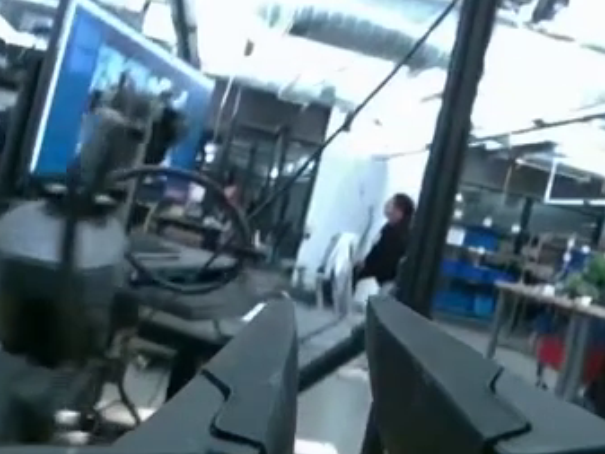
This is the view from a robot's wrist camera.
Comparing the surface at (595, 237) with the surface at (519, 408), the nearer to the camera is the surface at (519, 408).
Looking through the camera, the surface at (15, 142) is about 1.28 meters away.
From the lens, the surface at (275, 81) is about 5.01 meters away.
